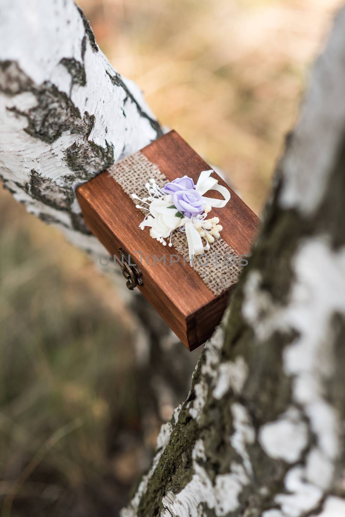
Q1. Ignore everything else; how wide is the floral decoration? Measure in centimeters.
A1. 6.2 cm

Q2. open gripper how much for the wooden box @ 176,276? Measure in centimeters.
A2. 9.9 cm

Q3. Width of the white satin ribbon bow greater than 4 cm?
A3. No

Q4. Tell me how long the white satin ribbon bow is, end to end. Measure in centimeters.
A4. 7.1 cm

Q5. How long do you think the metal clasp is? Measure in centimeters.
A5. 3.0 cm

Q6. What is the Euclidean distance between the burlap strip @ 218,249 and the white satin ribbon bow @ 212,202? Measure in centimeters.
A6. 3.8 cm

